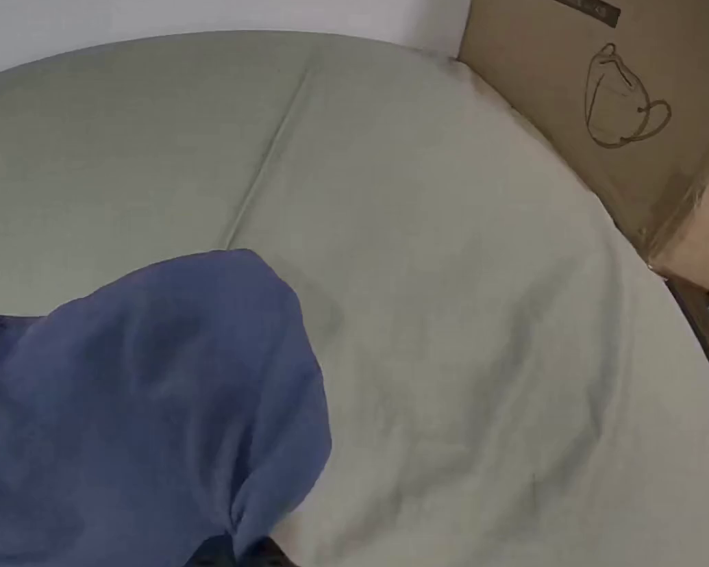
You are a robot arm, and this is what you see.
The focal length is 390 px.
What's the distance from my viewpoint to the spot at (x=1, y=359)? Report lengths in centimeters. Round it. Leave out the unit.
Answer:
13
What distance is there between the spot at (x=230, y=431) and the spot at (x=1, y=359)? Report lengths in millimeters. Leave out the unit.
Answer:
125
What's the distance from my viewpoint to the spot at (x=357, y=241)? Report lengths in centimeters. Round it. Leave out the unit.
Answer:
23
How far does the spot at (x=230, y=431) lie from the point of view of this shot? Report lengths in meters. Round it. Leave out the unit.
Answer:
0.14
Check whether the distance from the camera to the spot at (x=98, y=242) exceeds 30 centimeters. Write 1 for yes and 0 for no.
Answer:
0
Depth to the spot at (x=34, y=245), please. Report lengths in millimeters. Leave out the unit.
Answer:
184
